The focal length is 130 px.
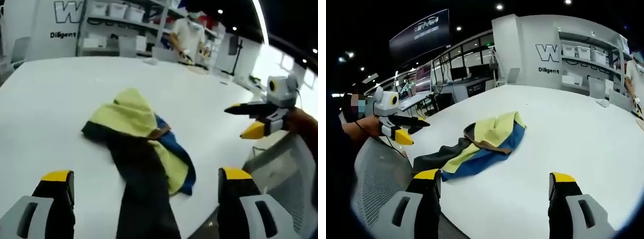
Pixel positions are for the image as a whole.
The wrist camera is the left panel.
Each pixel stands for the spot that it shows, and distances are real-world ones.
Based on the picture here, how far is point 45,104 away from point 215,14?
5412 millimetres

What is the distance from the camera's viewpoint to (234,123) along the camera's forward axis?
19.50 inches

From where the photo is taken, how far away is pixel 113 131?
25.3 cm

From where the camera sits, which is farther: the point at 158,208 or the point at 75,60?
the point at 75,60

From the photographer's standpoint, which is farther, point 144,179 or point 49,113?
point 49,113

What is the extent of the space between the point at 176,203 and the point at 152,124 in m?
0.175

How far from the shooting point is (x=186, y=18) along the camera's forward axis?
1.382 meters

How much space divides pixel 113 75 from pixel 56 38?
2.230 metres

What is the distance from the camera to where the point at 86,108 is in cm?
32.8

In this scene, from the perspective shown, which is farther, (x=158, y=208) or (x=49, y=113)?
(x=49, y=113)

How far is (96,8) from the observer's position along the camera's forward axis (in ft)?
4.432

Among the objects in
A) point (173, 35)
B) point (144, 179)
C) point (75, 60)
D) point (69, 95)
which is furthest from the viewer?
point (173, 35)

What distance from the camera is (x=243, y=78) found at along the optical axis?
10.557 ft

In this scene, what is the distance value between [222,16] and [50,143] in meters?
5.956

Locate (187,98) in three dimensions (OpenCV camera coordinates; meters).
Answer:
(0.126, -0.088, 0.574)

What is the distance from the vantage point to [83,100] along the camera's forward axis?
35.8 cm

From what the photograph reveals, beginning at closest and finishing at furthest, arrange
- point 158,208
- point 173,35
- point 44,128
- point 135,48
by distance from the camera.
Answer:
point 158,208
point 44,128
point 173,35
point 135,48

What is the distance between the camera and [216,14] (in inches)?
133.74

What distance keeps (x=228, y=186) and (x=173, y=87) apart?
0.616 meters

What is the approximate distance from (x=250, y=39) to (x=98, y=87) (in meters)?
5.979

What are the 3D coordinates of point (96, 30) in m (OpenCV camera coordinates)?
(-1.198, -1.722, 1.983)

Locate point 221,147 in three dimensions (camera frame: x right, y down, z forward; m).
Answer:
(0.176, 0.080, 0.341)

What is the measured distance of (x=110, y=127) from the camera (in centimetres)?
25.9
